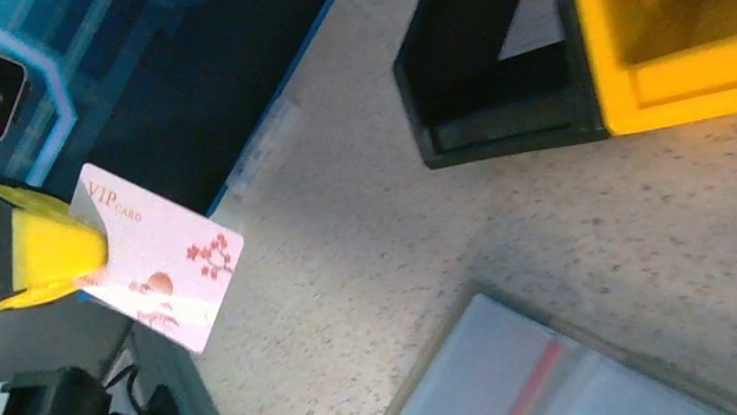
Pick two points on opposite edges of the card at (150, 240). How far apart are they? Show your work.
Real size ≈ 5.3 cm
Edge pixels: (118, 310), (169, 202)
Size in pixels = √((169 - 118)² + (310 - 202)²) = 119 px
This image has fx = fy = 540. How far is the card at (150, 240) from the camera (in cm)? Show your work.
Depth = focal length × real size / size in pixels = 540 × 5.3 / 119 = 24.1 cm
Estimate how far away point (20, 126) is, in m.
0.657
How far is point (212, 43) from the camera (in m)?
0.721
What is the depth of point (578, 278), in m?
0.262
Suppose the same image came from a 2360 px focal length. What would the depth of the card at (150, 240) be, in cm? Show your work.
Depth = focal length × real size / size in pixels = 2360 × 5.3 / 119 = 105.1 cm
